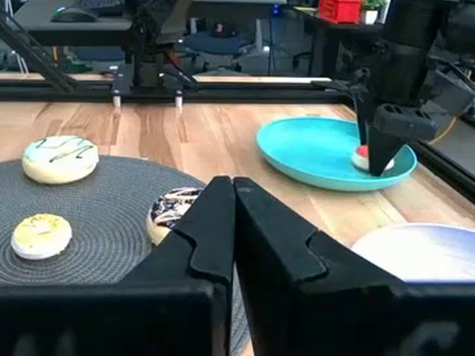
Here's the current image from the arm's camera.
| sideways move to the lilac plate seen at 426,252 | Right by 19.7 centimeters |
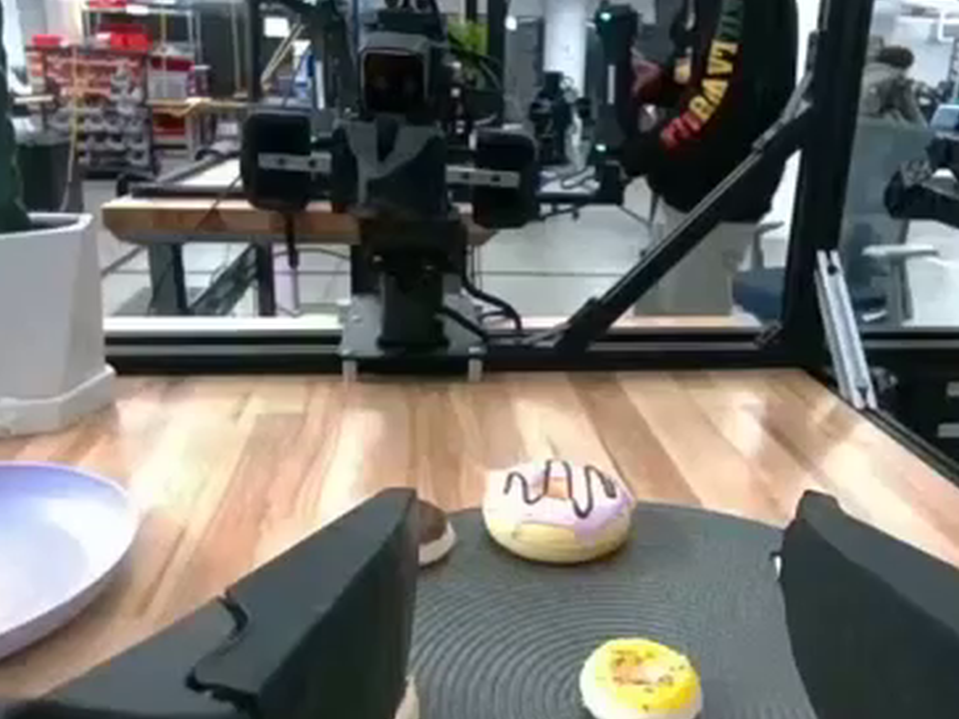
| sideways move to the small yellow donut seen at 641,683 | Right by 3.0 centimeters |
